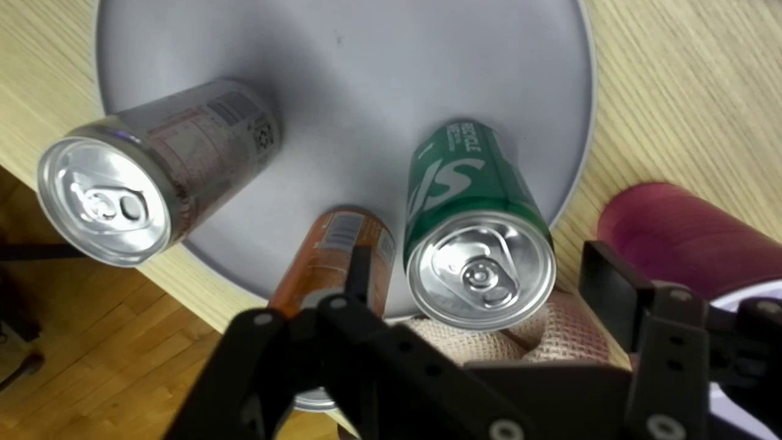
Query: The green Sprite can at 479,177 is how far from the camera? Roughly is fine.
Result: 0.17 metres
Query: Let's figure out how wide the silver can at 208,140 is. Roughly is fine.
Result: 0.05 metres
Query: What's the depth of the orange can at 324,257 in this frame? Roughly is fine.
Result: 0.22 metres
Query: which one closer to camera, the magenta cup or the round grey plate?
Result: the magenta cup
